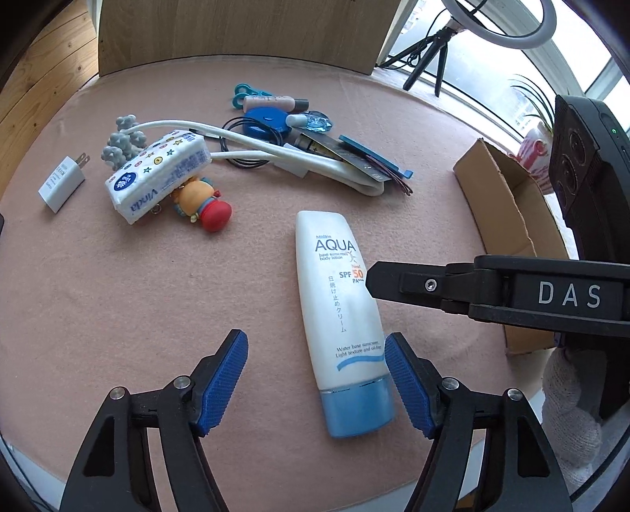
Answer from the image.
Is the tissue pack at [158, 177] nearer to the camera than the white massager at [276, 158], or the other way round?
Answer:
The tissue pack.
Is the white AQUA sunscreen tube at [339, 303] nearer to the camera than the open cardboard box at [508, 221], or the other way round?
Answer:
The white AQUA sunscreen tube.
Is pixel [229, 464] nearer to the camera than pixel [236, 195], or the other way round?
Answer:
Pixel [229, 464].
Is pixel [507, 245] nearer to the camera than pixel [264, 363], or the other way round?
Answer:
Pixel [264, 363].
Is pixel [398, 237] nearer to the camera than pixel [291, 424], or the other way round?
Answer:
Pixel [291, 424].
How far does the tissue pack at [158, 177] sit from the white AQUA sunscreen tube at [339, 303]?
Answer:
Around 13.7 centimetres.
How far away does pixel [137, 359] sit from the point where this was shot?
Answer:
Around 11.0 centimetres.
